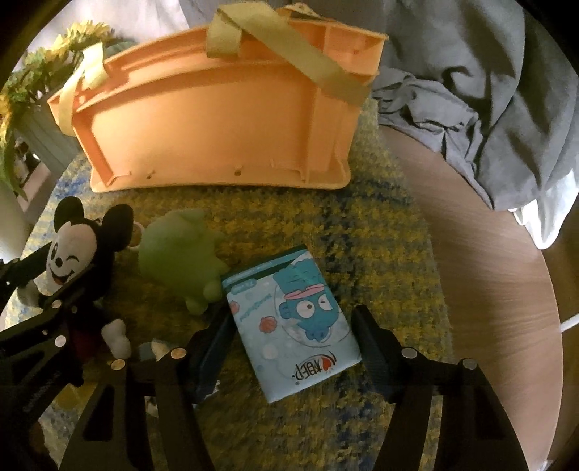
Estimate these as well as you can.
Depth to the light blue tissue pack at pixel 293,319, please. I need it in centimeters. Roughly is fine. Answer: Around 10 centimeters.
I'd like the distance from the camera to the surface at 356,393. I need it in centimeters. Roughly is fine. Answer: That's 11 centimeters.
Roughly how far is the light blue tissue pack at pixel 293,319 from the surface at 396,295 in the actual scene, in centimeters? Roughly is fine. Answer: They're about 9 centimeters apart.
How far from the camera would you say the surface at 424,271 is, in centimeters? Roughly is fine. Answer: Somewhere near 16 centimeters.
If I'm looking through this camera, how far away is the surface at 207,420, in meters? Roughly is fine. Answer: It's roughly 0.10 meters from the lens.
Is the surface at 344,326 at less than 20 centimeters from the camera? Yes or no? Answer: Yes.
